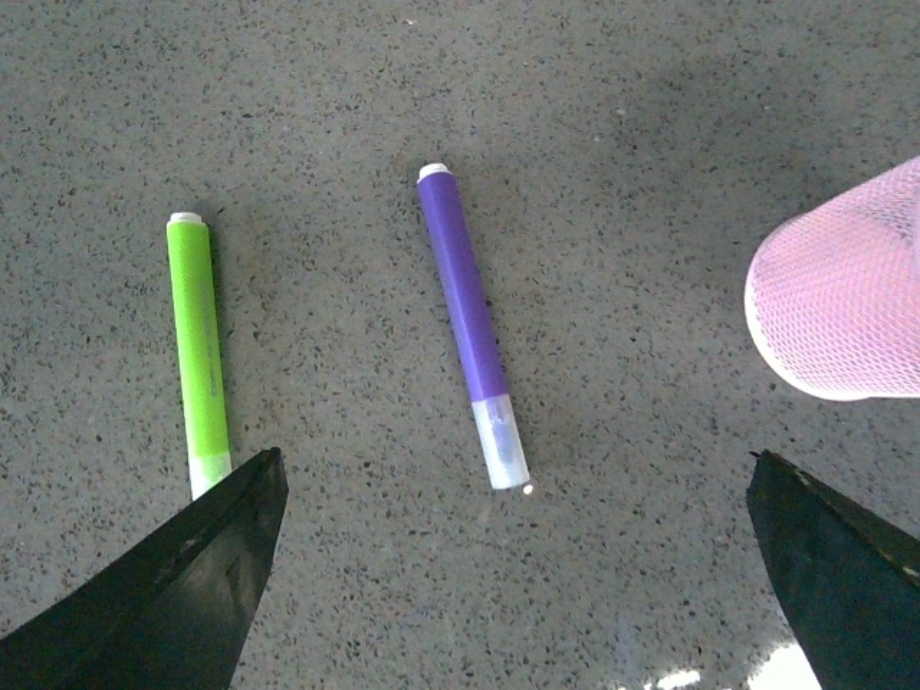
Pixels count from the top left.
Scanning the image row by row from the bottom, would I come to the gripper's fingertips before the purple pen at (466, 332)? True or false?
true
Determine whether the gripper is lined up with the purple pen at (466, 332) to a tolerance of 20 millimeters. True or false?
false
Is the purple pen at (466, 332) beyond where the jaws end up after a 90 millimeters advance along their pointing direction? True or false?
true
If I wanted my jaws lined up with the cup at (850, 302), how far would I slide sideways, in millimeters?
right: 115 millimeters
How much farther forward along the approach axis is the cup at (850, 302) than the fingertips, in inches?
3.4 inches
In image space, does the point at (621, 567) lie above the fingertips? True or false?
false
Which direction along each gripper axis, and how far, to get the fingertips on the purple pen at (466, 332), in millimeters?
left: 6 millimeters, down: 36 millimeters and forward: 121 millimeters
